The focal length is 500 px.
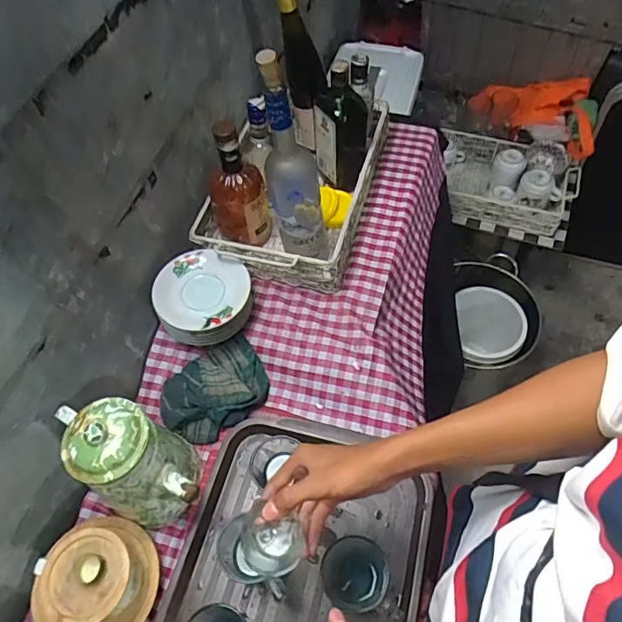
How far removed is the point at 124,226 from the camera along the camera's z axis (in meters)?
0.69

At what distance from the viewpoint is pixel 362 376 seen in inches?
29.62

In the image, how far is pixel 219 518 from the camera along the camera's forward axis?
691 mm

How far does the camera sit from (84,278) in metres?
0.63

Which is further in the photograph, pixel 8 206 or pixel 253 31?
pixel 253 31

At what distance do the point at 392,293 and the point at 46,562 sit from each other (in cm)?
62.1

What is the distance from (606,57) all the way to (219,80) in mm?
1191

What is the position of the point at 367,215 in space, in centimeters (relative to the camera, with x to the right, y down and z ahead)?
(10.3, -17.4, 90.4)

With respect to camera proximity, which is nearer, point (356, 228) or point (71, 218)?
point (71, 218)

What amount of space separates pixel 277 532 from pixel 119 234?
17.55 inches

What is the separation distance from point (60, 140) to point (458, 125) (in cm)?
133.9

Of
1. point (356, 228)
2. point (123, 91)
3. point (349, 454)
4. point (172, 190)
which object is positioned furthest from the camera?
point (356, 228)

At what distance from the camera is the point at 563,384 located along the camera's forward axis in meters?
0.40

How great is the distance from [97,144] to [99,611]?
53.9cm

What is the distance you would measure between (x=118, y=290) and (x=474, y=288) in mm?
983

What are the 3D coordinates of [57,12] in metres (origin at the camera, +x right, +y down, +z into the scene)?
(-0.257, -0.303, 0.503)

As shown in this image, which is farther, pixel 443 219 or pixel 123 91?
pixel 443 219

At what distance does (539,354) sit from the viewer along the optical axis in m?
1.59

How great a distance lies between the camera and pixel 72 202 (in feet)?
1.91

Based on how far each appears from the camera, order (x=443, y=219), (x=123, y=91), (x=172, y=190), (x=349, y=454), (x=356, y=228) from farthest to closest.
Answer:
(x=443, y=219), (x=356, y=228), (x=172, y=190), (x=123, y=91), (x=349, y=454)

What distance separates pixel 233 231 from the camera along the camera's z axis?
2.853ft

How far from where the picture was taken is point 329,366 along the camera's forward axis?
764mm

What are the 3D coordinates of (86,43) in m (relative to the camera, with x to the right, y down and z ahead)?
(-0.249, -0.297, 0.549)
